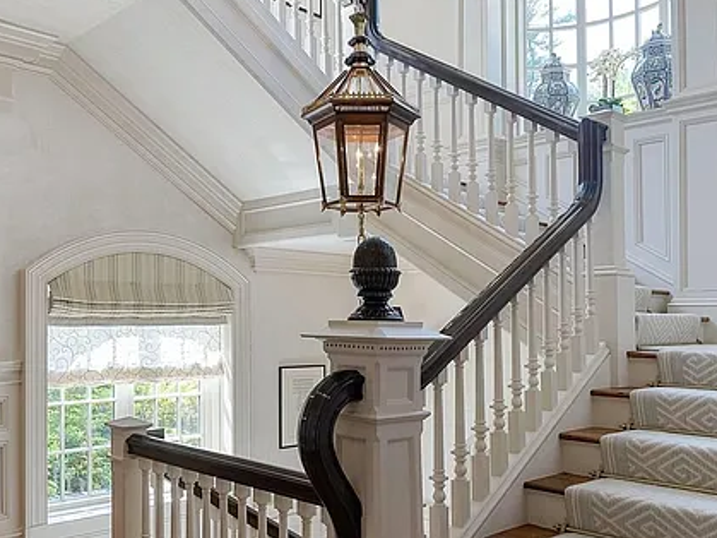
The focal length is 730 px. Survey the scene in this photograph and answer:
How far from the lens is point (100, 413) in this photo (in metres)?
4.67

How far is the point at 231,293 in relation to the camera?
529 cm

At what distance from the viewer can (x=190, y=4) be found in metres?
3.72

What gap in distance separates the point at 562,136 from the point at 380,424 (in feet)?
6.98

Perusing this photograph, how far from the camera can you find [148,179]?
4813mm

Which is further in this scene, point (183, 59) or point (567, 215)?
point (183, 59)

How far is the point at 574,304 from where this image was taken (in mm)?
3017

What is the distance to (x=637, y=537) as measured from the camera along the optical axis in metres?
2.27

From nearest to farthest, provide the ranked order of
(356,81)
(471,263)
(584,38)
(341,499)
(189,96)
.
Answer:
(341,499) → (356,81) → (471,263) → (189,96) → (584,38)

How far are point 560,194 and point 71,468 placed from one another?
137 inches

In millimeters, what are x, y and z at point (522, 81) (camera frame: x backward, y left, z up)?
(-5420, -1141, 1301)

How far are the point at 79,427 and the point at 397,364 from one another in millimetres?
3297

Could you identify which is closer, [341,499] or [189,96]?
[341,499]

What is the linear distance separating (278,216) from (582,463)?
2.82 metres

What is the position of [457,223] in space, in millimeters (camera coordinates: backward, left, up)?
(-3720, -483, 215)

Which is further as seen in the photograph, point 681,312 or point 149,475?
point 681,312

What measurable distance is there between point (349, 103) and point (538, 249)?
858 mm

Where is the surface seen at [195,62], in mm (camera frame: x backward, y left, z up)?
(-4069, 894, 1114)

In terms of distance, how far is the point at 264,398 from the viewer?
543 cm

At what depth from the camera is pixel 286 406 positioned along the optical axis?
18.3 feet

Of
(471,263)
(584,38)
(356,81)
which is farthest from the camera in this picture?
(584,38)

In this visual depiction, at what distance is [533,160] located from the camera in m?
3.47

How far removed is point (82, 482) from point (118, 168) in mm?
2040
